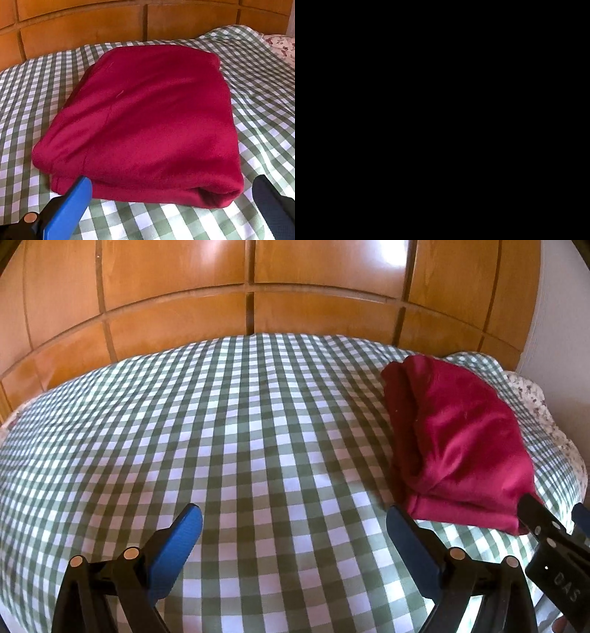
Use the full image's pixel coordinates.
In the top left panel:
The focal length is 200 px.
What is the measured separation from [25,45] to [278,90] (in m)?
0.733

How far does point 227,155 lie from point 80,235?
0.571 ft

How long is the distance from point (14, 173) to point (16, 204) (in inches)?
2.02

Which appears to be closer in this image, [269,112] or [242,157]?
[242,157]

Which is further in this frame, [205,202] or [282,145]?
[282,145]

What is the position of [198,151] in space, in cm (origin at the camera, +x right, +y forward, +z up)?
(5.1, 19.4, -3.2)

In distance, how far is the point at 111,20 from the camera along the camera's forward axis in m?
0.561

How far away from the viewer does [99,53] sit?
49.1cm

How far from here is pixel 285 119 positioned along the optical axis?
0.291 metres

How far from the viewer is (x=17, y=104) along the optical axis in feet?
1.144

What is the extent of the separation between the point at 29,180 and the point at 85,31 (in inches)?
19.27

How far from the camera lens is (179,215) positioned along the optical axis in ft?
0.594

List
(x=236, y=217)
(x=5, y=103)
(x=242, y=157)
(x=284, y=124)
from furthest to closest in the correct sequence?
1. (x=5, y=103)
2. (x=284, y=124)
3. (x=242, y=157)
4. (x=236, y=217)

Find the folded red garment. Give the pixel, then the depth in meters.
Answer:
[146,126], 0.212 meters

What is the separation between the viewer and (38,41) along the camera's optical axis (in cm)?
51.2

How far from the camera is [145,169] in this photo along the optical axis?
18.2cm

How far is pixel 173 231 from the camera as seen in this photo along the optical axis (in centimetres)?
16.8

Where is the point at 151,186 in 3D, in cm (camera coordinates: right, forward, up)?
(0.3, 17.7, -6.3)

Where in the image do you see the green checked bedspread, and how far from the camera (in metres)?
(282, 139), 0.253 metres
